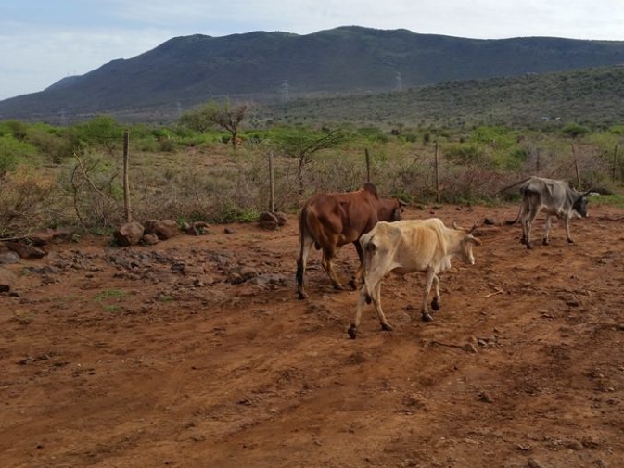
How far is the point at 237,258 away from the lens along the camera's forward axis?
509 inches

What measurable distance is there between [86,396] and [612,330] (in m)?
6.04

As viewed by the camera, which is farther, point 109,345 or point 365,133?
point 365,133

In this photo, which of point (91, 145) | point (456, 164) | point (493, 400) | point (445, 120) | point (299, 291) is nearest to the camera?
point (493, 400)

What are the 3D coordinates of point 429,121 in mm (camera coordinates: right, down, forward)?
(10615, -10124, 61395)

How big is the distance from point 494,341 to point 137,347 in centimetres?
424

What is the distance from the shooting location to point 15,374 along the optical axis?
7.72 meters

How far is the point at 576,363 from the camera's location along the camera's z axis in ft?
23.9

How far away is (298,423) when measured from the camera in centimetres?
617

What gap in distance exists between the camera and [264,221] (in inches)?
623

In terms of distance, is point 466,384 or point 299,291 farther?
point 299,291

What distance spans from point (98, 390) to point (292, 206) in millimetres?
10915

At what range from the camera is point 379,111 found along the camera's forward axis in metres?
71.3

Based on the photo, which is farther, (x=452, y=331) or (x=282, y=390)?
(x=452, y=331)

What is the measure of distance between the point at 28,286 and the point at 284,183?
25.8ft

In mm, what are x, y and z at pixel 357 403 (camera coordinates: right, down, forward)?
(433, 1607, 6535)

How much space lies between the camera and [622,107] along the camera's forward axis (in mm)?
54719

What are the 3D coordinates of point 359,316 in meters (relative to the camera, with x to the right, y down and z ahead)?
(0.58, 1.01, 8.41)

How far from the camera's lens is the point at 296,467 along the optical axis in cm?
535

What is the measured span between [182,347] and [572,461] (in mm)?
4746

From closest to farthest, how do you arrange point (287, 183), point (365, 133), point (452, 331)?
point (452, 331) → point (287, 183) → point (365, 133)

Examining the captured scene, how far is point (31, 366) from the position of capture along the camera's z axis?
7948 millimetres

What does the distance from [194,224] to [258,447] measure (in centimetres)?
964
